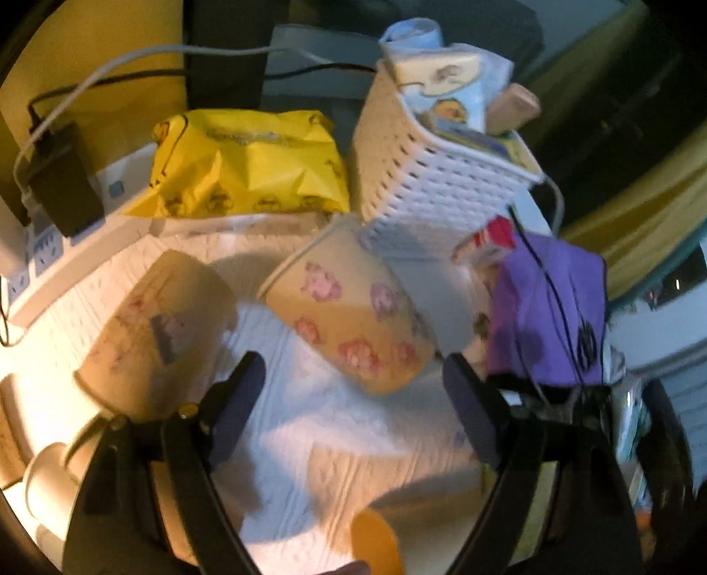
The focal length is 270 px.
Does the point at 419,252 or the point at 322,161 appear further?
the point at 419,252

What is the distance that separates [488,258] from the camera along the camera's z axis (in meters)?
0.210

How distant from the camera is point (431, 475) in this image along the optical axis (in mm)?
149

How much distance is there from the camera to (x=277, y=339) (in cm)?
17.3

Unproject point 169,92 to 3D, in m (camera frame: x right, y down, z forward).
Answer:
(-0.129, -0.139, 0.119)

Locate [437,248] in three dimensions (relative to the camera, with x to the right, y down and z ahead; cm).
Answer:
(6.9, -3.4, 21.1)

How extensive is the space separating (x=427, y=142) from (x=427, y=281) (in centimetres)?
12.7

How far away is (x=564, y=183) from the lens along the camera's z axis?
575 mm

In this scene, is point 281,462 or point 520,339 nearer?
point 281,462

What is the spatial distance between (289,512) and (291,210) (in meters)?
0.194

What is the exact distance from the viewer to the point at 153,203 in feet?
0.408

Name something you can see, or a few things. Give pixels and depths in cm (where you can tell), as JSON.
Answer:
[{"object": "yellow bag", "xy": [248, 164], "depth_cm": 14.2}, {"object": "power strip", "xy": [58, 261]}, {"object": "white slotted basket", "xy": [438, 177], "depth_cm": 13.0}]

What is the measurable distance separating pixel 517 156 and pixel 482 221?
0.055 meters

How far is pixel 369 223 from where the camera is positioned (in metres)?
0.172

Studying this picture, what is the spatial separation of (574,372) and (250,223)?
29.0 centimetres

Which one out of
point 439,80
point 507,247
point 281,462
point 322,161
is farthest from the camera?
point 507,247

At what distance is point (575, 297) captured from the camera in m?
0.176

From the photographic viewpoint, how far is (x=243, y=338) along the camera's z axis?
0.166 meters
